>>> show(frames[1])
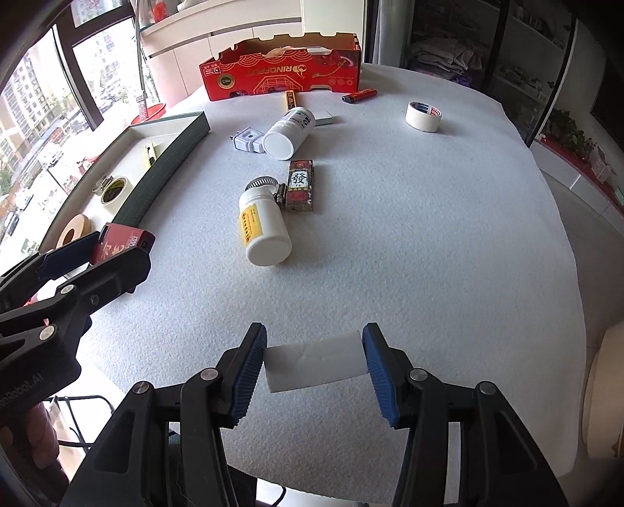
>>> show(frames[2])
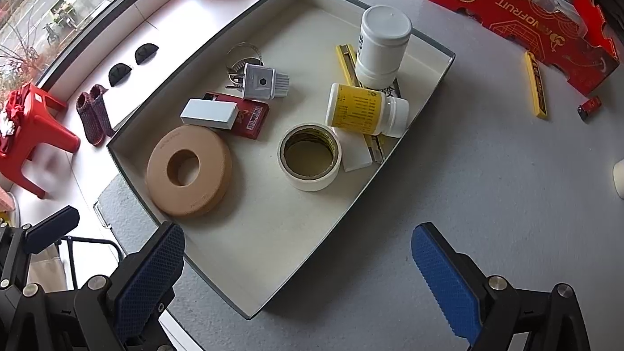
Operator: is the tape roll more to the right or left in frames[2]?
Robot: Left
